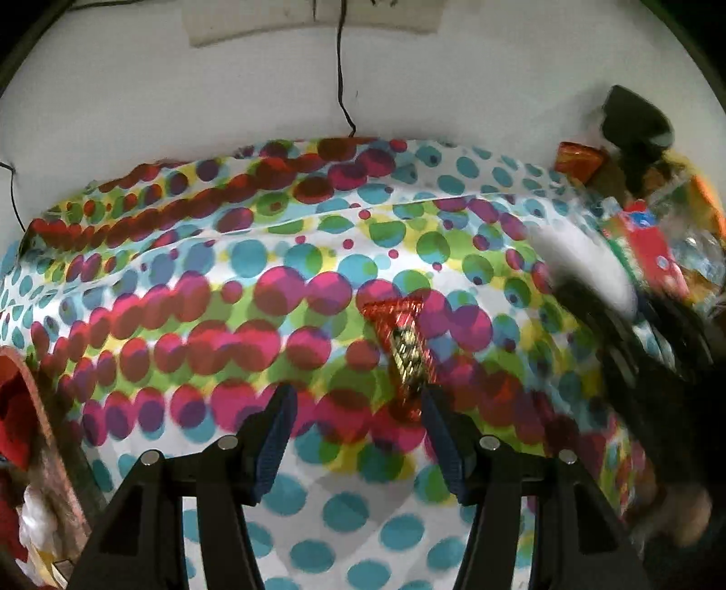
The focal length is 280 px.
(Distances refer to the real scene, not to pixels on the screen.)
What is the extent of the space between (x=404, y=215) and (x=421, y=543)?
0.690 ft

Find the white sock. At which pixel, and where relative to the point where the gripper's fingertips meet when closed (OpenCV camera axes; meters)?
(585, 263), offset (0.126, -0.062, -0.017)

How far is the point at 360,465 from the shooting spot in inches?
5.09

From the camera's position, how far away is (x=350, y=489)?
0.407 feet

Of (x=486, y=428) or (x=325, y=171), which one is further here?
(x=325, y=171)

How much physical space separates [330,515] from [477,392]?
108 mm

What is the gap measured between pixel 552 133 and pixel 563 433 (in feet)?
0.961

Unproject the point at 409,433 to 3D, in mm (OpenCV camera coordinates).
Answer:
(27, 64, 137)

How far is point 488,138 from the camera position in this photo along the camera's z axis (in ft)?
0.703

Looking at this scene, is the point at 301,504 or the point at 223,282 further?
the point at 223,282

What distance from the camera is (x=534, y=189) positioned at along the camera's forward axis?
8.65 inches

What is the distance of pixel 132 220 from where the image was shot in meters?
0.175

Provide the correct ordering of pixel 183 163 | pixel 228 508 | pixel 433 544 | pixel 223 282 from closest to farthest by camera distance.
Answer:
pixel 228 508 → pixel 433 544 → pixel 223 282 → pixel 183 163

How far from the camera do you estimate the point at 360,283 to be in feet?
0.546

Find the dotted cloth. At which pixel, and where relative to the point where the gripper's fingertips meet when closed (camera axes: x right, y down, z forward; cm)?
(226, 272), offset (-8.2, -6.0, 2.9)

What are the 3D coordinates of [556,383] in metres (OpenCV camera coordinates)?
(0.136, 0.048, 0.151)

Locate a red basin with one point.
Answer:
(41, 408)

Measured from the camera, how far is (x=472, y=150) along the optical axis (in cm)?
22.1

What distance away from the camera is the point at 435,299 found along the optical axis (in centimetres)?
16.7

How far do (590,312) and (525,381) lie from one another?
63 millimetres
